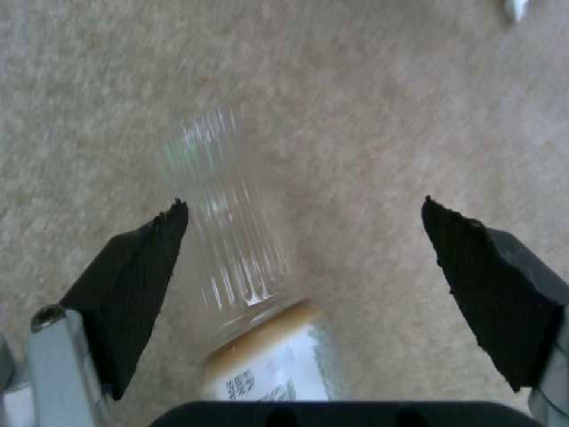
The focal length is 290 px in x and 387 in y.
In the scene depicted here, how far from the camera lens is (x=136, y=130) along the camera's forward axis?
0.168 metres

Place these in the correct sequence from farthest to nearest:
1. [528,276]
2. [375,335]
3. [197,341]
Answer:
1. [375,335]
2. [197,341]
3. [528,276]

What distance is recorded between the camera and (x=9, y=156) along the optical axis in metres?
0.146

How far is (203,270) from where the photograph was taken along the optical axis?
153mm

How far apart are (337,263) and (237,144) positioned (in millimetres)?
85

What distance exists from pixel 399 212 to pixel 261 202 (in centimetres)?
10.1

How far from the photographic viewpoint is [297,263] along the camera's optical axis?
174 mm

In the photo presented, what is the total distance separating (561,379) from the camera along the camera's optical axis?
7.1 centimetres

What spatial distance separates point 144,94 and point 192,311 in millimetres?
103

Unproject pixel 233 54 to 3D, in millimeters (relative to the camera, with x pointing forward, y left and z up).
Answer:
(197, 35, 81)

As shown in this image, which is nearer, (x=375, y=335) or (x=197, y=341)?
(x=197, y=341)

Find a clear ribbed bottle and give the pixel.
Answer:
(237, 237)

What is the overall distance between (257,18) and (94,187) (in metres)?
0.139

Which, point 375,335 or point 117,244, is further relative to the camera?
point 375,335

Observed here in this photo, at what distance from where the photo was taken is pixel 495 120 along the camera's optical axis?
0.851 feet

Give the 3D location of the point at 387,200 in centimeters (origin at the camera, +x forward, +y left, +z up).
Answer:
(20.5, -7.4, 0.6)

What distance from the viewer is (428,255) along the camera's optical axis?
0.202 m

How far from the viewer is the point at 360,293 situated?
18.0cm
